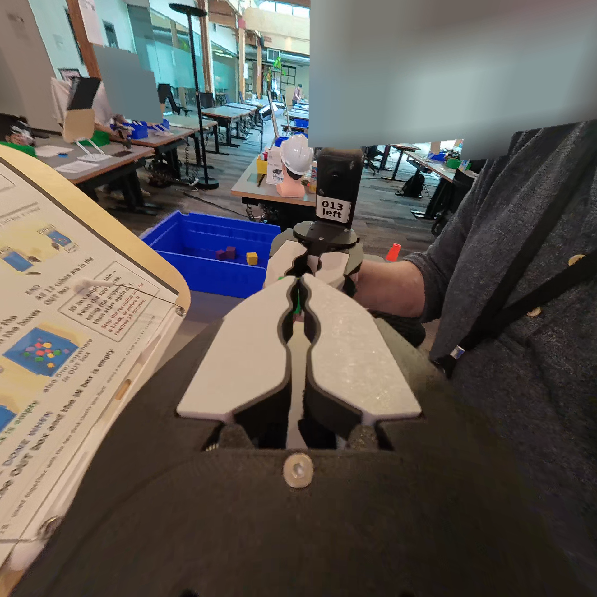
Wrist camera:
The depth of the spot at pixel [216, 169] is 482.5cm.
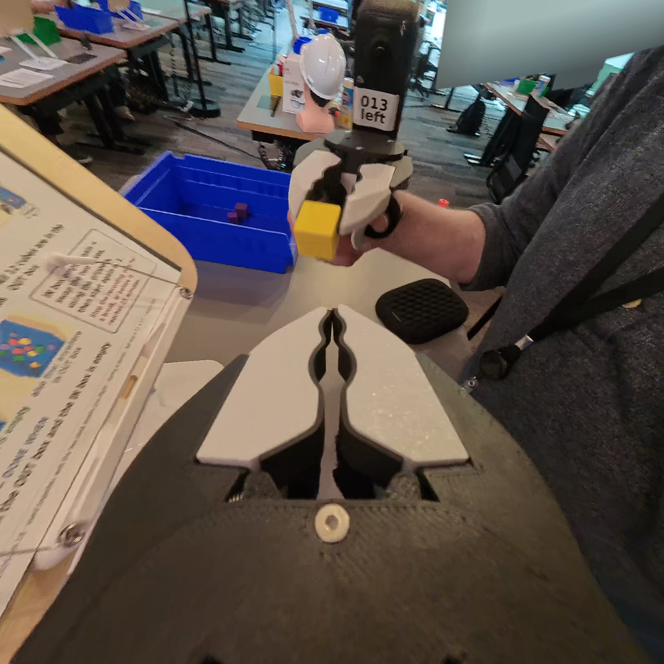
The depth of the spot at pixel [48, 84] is 156.7cm.
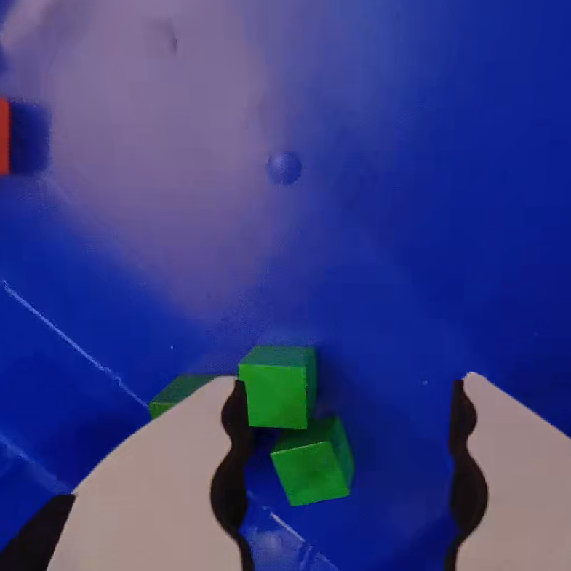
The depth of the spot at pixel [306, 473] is 17.3cm.
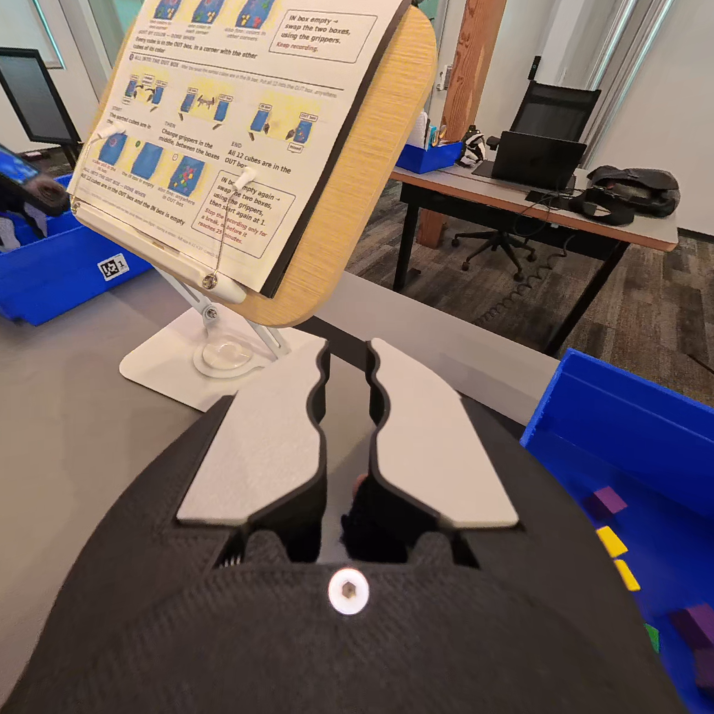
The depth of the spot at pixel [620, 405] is 31.5cm.
